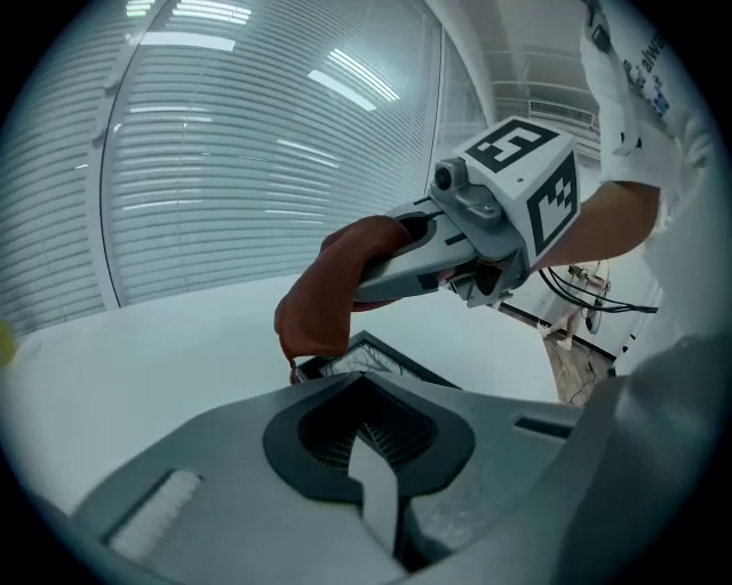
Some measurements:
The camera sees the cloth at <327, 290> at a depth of 12.5 cm.
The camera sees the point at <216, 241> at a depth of 31.0 cm.
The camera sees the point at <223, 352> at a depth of 17.3 cm.
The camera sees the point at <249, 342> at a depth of 20.2 cm.
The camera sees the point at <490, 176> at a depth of 9.4 cm.
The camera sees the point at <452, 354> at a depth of 25.0 cm.
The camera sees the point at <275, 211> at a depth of 38.3 cm.
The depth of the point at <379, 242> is 12.9 cm.
